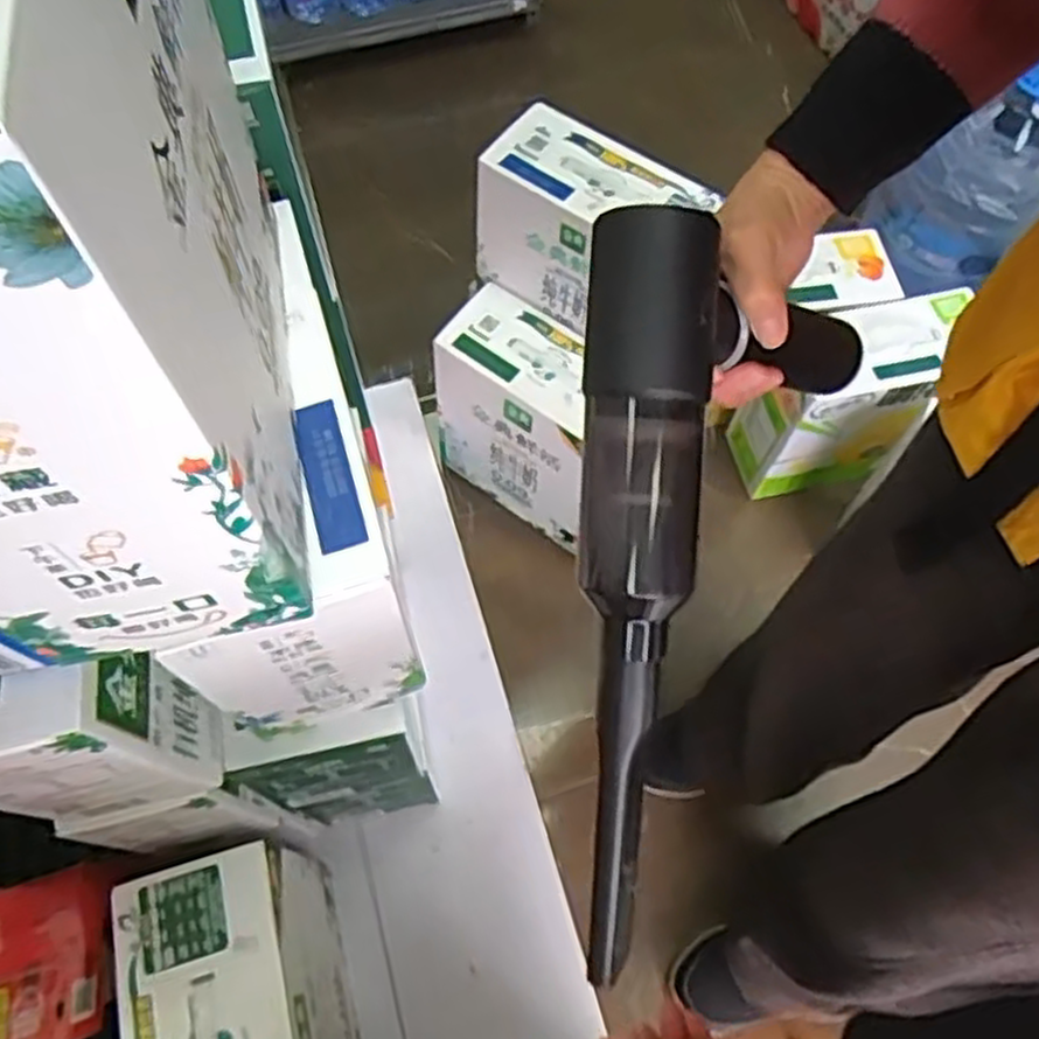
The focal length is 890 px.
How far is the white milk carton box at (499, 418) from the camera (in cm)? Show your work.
Endpoints: (487, 283), (572, 551)
Physical span ≈ 37.9 cm
Span in the image = √((572 - 487)² + (551 - 283)²) = 281 px
Depth = focal length × physical span / span in the image = 890 × 37.9 / 281 = 120.0 cm
